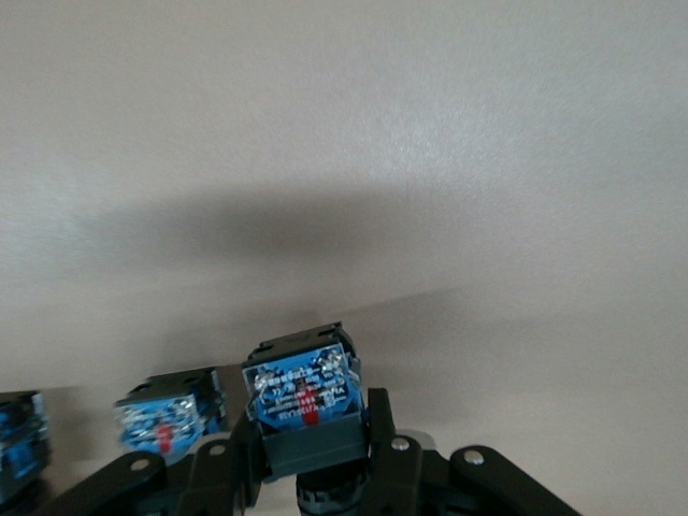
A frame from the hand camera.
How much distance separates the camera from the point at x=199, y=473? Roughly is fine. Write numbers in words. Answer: Ten centimetres
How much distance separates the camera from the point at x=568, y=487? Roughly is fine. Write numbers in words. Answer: Twenty centimetres
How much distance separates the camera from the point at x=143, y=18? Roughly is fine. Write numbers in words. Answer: Seventeen centimetres
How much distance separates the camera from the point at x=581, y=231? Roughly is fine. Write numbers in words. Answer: Eighteen centimetres
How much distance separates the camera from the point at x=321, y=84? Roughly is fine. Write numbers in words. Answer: Seventeen centimetres
